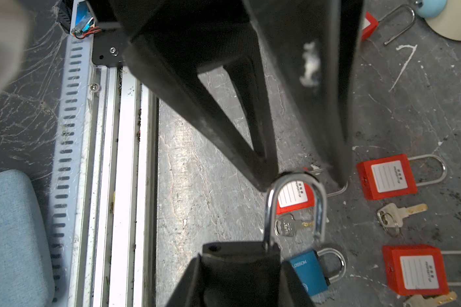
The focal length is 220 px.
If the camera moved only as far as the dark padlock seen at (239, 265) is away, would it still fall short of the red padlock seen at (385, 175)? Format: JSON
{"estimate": "yes"}

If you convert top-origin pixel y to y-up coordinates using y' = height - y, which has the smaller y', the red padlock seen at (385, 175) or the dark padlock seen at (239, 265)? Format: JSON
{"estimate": "the dark padlock"}

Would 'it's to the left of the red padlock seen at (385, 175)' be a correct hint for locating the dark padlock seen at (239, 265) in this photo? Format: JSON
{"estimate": "yes"}

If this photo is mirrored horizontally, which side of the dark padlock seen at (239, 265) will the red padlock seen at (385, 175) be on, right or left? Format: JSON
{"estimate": "left"}

